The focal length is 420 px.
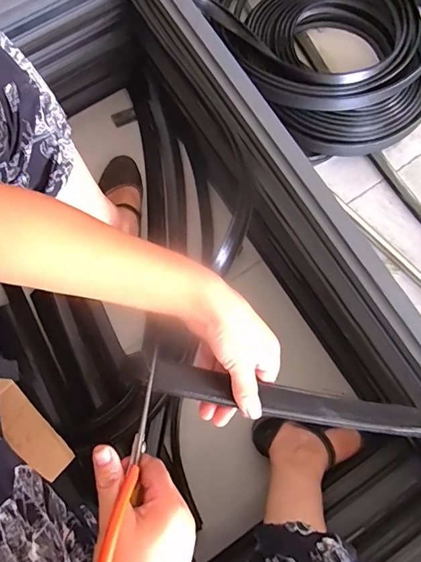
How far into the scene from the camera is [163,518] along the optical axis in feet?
1.061

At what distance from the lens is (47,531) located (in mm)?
383

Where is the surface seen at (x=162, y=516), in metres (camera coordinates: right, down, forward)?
(-0.036, 0.176, 0.324)

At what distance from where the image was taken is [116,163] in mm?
850

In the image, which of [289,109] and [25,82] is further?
[289,109]

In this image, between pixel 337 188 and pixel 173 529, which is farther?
pixel 337 188

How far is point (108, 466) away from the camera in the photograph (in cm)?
33.2

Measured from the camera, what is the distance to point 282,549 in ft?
1.716

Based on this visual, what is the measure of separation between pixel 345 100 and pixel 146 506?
2.642ft

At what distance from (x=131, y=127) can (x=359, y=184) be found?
1.652ft

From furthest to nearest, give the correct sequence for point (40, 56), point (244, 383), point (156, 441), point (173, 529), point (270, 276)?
point (270, 276), point (156, 441), point (40, 56), point (244, 383), point (173, 529)

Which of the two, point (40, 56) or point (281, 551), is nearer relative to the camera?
point (281, 551)

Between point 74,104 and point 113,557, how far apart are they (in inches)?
33.00

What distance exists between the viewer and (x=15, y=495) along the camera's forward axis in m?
0.393

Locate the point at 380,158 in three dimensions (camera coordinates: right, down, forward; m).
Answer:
(0.366, -0.266, 0.899)

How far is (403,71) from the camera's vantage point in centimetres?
84.2

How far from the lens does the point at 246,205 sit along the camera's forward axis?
0.615 meters

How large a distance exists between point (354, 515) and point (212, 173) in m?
0.642

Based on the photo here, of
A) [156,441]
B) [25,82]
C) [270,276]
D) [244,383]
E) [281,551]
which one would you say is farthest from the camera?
[270,276]

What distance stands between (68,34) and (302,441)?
2.564 ft

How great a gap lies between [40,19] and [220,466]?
0.838 meters

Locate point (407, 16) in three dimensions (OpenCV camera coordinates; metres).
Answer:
(0.418, -0.562, 0.868)

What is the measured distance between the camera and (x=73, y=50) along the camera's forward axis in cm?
70.4
